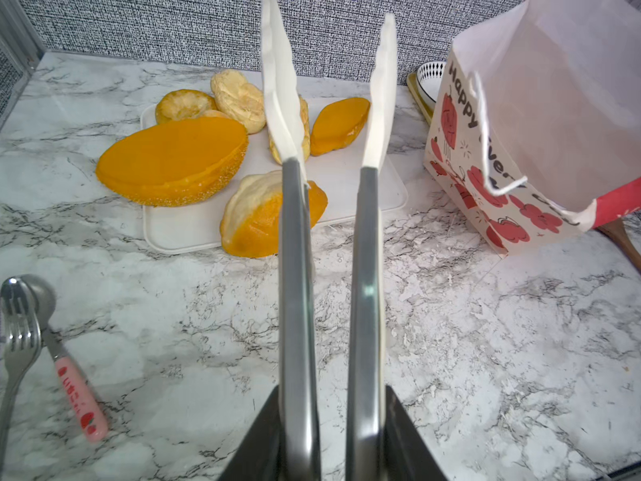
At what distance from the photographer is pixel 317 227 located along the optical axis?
38.8 centimetres

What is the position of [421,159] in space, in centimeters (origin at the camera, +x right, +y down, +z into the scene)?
(19.1, -14.2, 50.2)

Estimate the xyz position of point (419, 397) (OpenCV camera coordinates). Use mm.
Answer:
(112, 166, 298)

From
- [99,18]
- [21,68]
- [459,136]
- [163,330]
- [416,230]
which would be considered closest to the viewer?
[163,330]

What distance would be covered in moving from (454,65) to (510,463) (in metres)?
0.41

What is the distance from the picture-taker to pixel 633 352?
373 mm

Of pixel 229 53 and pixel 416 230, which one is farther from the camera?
pixel 229 53

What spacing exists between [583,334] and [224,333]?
49.1 cm

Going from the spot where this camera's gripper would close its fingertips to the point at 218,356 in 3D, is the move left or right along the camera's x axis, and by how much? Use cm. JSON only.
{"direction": "left", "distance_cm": 11.1}

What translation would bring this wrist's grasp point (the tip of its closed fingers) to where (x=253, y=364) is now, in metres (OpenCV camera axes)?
(-0.074, 0.073, 0.194)

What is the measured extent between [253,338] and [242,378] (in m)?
0.04

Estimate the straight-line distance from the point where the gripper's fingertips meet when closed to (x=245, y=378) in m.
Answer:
0.22

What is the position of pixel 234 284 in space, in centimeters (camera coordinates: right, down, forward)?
(-10.4, 5.0, 32.8)

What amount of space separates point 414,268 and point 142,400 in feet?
1.13

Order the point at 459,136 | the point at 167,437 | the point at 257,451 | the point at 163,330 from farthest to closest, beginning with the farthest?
the point at 459,136, the point at 163,330, the point at 167,437, the point at 257,451

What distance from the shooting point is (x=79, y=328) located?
0.923ft

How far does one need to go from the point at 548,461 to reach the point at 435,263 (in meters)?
0.24

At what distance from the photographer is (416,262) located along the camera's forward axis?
0.39m

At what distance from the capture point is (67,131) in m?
0.40

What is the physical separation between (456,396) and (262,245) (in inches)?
10.93

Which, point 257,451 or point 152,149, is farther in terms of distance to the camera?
point 152,149

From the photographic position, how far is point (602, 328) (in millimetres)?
383

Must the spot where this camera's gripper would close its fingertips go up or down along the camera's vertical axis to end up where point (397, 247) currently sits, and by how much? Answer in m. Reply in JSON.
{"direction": "up", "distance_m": 0.043}

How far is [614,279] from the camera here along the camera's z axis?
17.15 inches

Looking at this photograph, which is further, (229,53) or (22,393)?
(229,53)

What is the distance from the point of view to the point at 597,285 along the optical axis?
1.387 feet

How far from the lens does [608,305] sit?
40.6 centimetres
